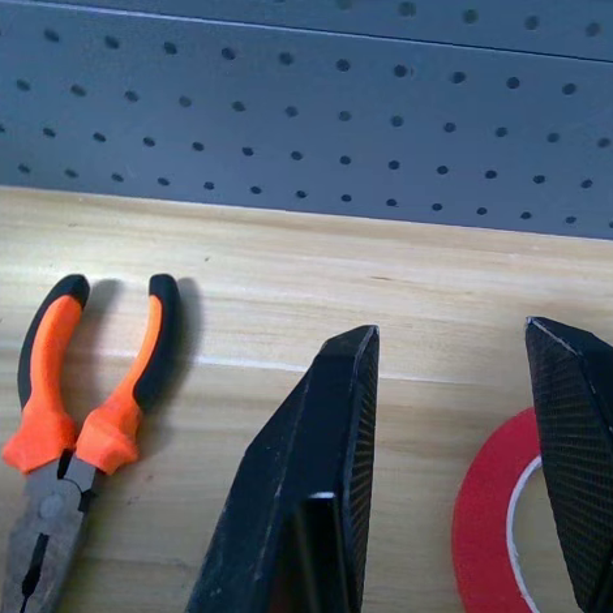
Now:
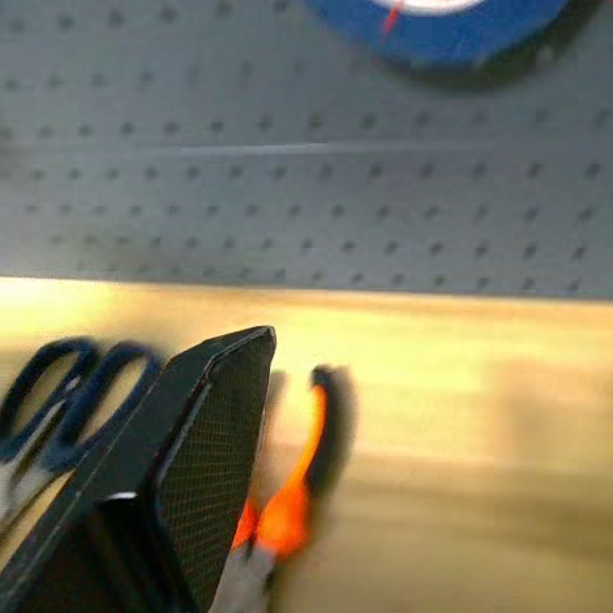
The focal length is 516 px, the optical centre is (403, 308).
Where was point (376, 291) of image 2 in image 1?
[229, 201]
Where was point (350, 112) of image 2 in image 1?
out of view
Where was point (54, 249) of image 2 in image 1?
out of view
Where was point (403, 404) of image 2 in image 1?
[254, 316]
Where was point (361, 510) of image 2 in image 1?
[201, 423]
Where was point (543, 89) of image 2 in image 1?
out of view
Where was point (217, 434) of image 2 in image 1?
on the gripper
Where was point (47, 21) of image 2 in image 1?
out of view
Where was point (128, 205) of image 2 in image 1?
out of view
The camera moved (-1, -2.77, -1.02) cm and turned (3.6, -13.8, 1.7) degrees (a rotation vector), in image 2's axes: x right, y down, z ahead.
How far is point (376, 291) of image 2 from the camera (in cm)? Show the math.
Same point in image 1: (229, 201)
Lens distortion: small
Corrected for the turn = (229, 201) rotated by (-3.6, 13.8, -1.7) degrees = (358, 242)
Parallax in y = 242 − 291 = -49 px
Pixels from centre = 242 − 308 = -66 px
Depth = (focal length × move down − pixels from centre × move ahead) ÷ parallax = (516 × (-2.77) − (-66) × (-1.02)) ÷ (-49) = (-1429.32 − 67.32) ÷ (-49) = -1496.64 ÷ (-49) = 30.5 cm
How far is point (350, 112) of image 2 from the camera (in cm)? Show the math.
Same point in image 1: out of view, so can't triangulate
Depth ≈ 23.2 cm
